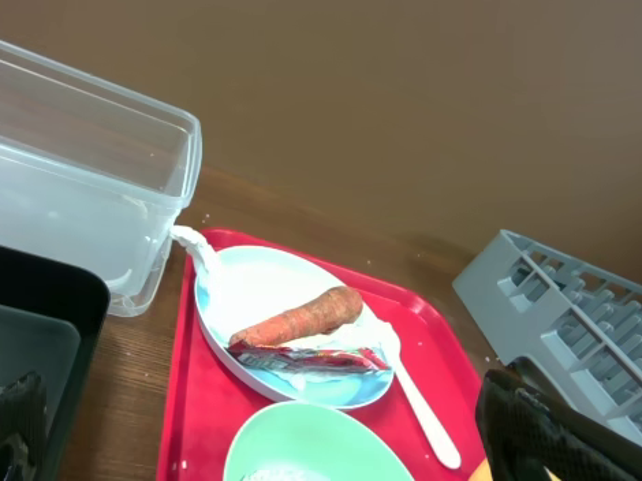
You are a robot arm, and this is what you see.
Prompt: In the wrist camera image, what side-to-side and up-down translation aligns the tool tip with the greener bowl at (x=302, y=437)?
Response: 2.3 centimetres to the right and 15.6 centimetres down

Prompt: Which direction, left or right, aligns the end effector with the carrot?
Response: right

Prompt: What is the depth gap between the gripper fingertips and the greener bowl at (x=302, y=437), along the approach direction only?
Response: about 11.6 centimetres

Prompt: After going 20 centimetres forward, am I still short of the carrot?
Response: yes

